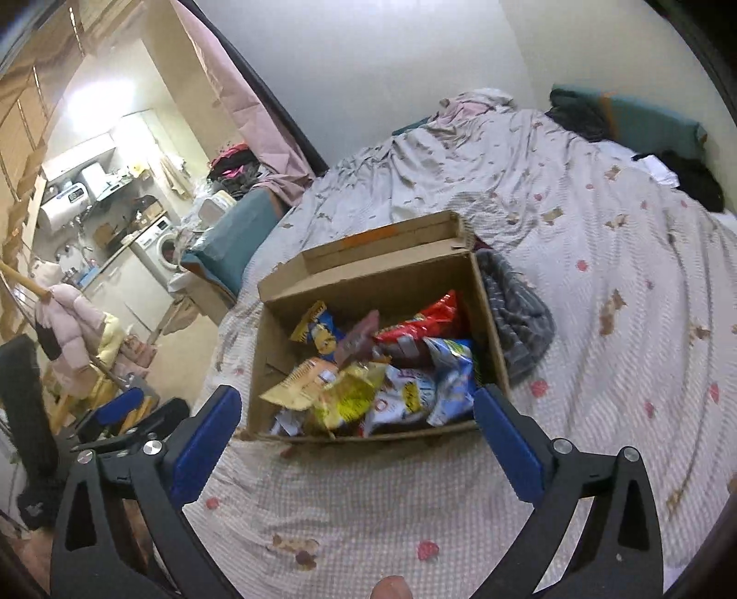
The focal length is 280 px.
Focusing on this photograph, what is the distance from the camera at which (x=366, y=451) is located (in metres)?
0.30

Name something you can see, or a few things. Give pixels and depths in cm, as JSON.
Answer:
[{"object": "red packet", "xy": [428, 318], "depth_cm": 28.3}]

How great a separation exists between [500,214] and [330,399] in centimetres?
51.9

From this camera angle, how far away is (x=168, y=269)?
2.40 metres

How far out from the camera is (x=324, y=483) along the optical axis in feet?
0.94

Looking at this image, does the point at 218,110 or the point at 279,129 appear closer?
the point at 279,129

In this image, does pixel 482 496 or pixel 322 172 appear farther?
pixel 322 172

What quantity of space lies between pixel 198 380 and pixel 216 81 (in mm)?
1544

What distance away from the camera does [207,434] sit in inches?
3.06

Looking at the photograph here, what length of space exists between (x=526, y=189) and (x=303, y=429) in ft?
2.18

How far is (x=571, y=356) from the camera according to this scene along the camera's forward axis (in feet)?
0.87

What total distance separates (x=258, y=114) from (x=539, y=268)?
44.84 inches

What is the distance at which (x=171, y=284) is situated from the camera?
3.062 feet

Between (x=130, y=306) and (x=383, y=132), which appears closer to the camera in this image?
(x=383, y=132)

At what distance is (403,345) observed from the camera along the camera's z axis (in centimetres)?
28.5

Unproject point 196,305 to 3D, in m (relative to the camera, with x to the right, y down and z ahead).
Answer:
(-0.655, -0.005, 1.032)

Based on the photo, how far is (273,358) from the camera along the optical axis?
37.1 cm

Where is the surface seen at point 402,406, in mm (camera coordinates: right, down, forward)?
(47, 102, 275)
